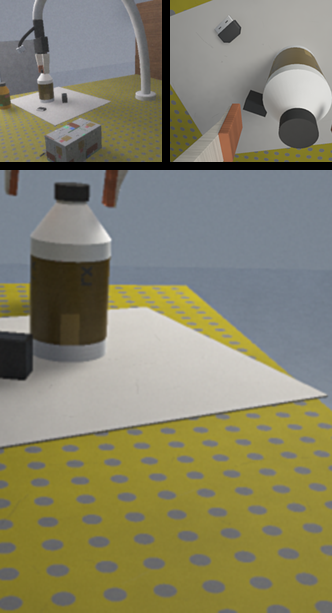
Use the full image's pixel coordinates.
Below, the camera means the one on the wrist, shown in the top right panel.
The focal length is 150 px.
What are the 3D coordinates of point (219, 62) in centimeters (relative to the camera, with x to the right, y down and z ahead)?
(-5.2, -3.1, 26.7)

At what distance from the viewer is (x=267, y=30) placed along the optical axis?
22.4 centimetres

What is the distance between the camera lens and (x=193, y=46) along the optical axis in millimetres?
266

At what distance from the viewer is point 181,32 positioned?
259 mm

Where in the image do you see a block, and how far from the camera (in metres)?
[255, 103], 0.245 metres

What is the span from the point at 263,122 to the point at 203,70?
15.2 centimetres

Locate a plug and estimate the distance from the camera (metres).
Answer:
(228,29), 0.230 metres

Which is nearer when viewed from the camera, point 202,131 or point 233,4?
point 233,4

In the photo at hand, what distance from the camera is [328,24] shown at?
0.20m

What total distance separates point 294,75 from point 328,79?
0.443 feet

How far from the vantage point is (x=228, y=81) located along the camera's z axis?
0.28m

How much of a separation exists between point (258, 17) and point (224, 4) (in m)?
0.05

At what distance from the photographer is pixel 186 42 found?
0.870ft

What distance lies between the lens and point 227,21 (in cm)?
22.6

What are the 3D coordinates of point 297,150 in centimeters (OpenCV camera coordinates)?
(10.3, 15.4, 31.8)

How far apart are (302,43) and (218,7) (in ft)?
0.44

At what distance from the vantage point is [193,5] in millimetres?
237

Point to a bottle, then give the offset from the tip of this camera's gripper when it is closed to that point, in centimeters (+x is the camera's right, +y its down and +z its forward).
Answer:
[297,96], offset (0.9, -1.7, 0.0)
